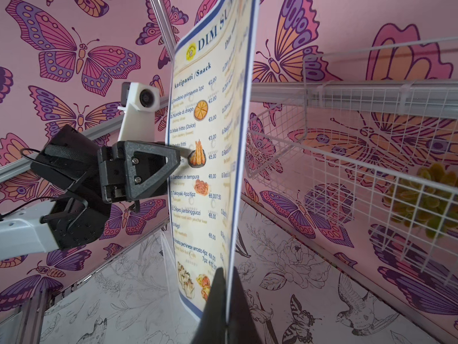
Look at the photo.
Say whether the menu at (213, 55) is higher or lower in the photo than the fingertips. In the photo, the menu at (213, 55) appears higher than the fingertips.
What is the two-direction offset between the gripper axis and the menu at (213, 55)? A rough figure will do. It's 1 centimetre left and 9 centimetres up.
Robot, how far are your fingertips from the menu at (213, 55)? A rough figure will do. Looks like 15 centimetres.
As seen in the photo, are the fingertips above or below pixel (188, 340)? The fingertips appear above pixel (188, 340) in the photo.
